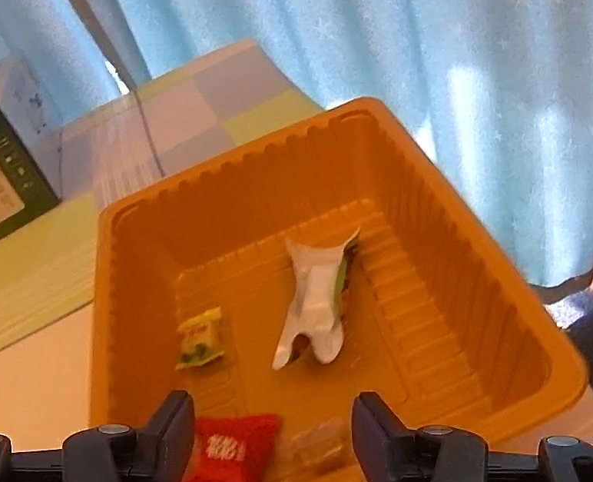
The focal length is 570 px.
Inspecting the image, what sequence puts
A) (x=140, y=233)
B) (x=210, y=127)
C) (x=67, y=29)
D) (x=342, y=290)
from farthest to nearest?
(x=67, y=29)
(x=210, y=127)
(x=140, y=233)
(x=342, y=290)

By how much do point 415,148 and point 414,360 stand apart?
124 millimetres

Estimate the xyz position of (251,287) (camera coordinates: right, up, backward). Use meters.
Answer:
(-0.030, -0.032, -0.392)

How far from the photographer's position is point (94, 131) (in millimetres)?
693

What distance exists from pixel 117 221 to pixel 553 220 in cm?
86.7

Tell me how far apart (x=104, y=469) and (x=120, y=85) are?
30.93 inches

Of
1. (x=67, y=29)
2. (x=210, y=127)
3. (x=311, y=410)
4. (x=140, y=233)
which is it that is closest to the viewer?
(x=311, y=410)

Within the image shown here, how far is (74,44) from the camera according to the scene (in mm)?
729

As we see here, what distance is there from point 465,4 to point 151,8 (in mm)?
470

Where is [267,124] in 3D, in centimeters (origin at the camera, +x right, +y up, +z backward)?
(-2.7, 11.3, -55.4)

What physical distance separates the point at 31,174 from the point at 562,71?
0.768 meters

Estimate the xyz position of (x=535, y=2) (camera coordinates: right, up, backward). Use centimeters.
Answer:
(35.6, 35.4, -75.3)

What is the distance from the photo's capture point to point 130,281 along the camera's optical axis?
362 millimetres

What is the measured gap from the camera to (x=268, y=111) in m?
0.575

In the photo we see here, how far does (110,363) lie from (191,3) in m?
0.646

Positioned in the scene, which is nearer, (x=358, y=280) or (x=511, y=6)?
(x=358, y=280)

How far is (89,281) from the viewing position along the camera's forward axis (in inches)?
18.00

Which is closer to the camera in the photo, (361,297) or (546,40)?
(361,297)

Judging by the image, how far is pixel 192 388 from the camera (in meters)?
0.341

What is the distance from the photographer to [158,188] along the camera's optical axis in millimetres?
401

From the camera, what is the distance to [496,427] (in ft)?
0.650

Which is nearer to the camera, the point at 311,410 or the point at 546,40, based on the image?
the point at 311,410

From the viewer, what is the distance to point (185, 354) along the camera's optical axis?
349 mm
